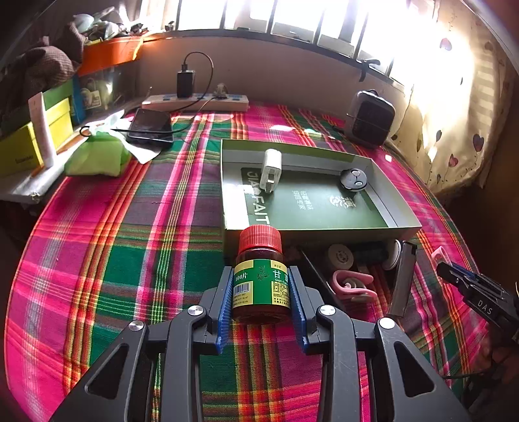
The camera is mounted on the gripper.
Q: When carrying the cream round disc past obstacles, does the arm need more clearance than with the grey box-shaped heater?
A: no
Q: If the camera photo were rotated 360 degrees, which side of the white power strip would the dark round gadget appear on: right or left?
A: right
Q: If the white plug adapter and the grey box-shaped heater were both pushed rightward across the camera's view, which of the white plug adapter or the grey box-shaped heater would be in the lead?
A: the grey box-shaped heater
Q: Sweeping the white power strip farther from the grey flat bar: fingers go on which side of the white power strip, left or right, in the camera view?
A: right
Q: After turning the printed photo 360 degrees, which side of the white plug adapter is the dark round gadget on, left or right?
A: right
Q: For the sentence 'the white plug adapter is ___ than the grey box-shaped heater', which word would give a correct statement, bigger or smaller?
A: smaller
